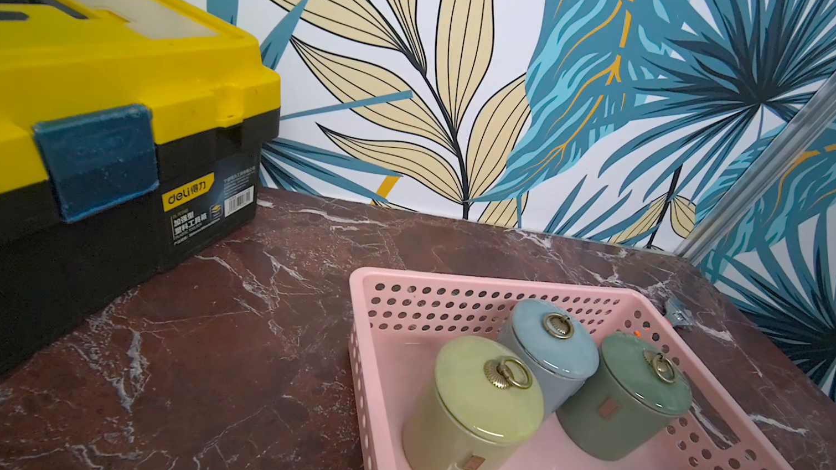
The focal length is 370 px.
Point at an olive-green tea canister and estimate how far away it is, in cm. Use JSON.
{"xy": [476, 415], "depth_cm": 23.4}
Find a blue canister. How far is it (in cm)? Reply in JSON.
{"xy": [542, 334], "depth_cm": 30.3}
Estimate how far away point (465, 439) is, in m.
0.236
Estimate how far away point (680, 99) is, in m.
0.587
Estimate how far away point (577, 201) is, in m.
0.669
